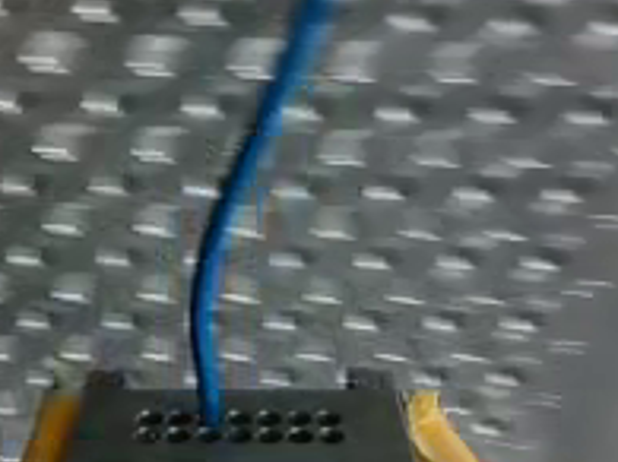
- Range to the surface at (99, 134)?
- Around 7.6 inches
- From where this photo was taken, how far away is the surface at (581, 219)?
- Around 8.8 inches
- Order the surface at (337, 150) and the surface at (581, 435) by distance to the camera: which is closest?
- The surface at (337, 150)
- How far back from the lens is the surface at (87, 283)?
- Around 8.5 inches
- Estimate the distance that separates the surface at (337, 150) and the surface at (80, 273).
- Around 2.6 inches
- Measure the straight-line distance from the surface at (99, 134) to the surface at (581, 219).
- Around 4.3 inches
- Could you work out the distance between the surface at (480, 283) and the surface at (87, 283)?
- Around 3.7 inches
